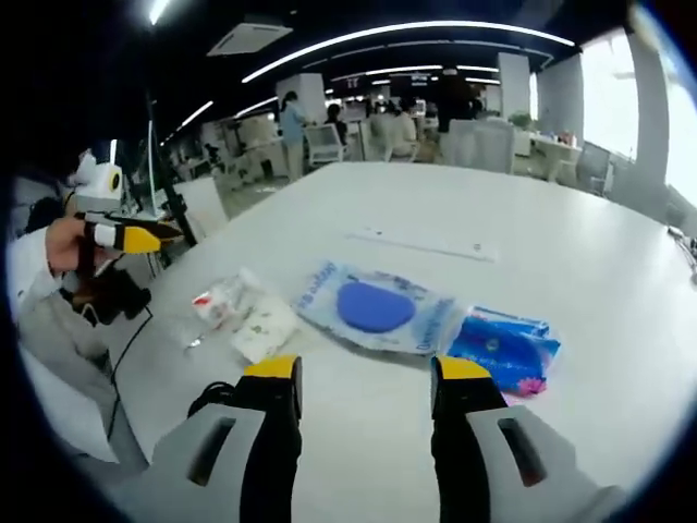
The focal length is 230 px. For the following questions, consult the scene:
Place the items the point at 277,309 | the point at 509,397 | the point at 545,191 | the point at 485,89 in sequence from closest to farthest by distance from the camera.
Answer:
the point at 509,397 < the point at 277,309 < the point at 545,191 < the point at 485,89

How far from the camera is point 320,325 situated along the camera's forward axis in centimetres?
30.1

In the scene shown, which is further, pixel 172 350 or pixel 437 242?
pixel 437 242

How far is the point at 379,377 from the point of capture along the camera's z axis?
229 millimetres

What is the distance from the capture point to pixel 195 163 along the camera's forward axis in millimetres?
3831

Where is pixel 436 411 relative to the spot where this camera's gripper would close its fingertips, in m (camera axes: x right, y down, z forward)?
(0.019, 0.007, -0.055)

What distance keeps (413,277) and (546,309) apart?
0.726 ft

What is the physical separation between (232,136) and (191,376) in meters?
5.585

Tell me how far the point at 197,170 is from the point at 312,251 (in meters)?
5.218

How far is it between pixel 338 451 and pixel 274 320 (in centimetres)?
16.5

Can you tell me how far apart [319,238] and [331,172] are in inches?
21.72

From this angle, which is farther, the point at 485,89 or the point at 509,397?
the point at 485,89

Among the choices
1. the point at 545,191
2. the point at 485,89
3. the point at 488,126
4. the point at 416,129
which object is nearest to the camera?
the point at 545,191

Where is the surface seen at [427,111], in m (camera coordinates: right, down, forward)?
(0.946, -2.019, 2.712)

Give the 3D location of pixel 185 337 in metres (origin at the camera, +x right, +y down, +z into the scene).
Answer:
(-0.297, 0.141, 0.290)

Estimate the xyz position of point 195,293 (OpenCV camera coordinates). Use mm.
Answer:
(-343, 81, 385)

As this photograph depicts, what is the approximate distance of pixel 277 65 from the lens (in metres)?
3.521

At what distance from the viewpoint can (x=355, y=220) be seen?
21.10 inches

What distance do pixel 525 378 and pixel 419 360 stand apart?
13.0 centimetres

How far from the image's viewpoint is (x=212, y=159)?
4038 mm

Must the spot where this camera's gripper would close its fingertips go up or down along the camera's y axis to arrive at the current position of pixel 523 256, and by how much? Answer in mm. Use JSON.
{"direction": "up", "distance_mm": 52}

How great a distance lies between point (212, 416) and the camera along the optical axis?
0.048 m

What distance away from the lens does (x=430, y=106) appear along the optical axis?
8.684 feet

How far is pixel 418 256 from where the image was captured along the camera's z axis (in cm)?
39.5

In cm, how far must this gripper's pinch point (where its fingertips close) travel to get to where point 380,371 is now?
13.2

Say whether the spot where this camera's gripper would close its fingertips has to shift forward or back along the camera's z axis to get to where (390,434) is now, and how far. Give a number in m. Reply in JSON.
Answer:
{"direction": "forward", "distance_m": 0.045}

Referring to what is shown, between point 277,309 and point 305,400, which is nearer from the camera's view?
point 305,400
